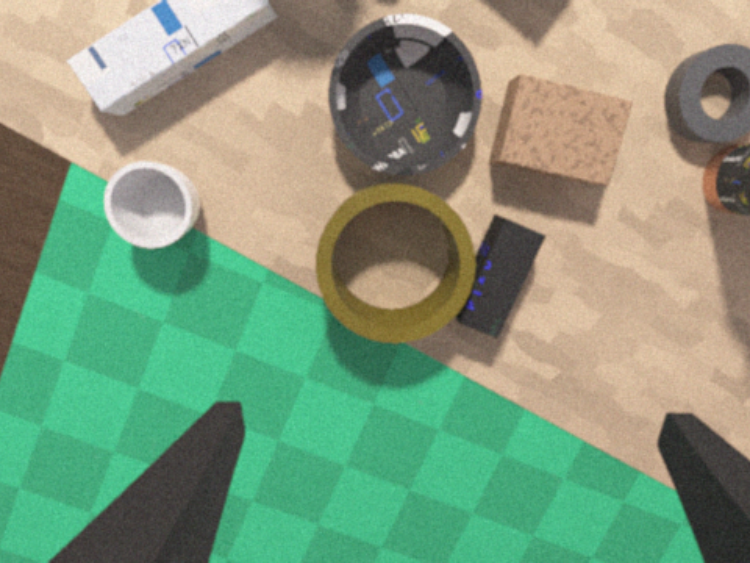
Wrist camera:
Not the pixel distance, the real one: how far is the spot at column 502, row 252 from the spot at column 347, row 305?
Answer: Roughly 10.0 centimetres
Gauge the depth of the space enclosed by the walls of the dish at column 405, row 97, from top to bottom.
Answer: Roughly 2.6 centimetres
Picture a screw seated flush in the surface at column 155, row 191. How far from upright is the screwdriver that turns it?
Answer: Roughly 0°
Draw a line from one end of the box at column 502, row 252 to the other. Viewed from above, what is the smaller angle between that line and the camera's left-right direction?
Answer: Roughly 67°
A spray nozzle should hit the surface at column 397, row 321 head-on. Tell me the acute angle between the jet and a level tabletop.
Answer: Roughly 1°
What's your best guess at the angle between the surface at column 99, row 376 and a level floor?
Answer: Roughly 0°
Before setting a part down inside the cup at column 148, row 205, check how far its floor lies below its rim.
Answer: Roughly 3.3 centimetres
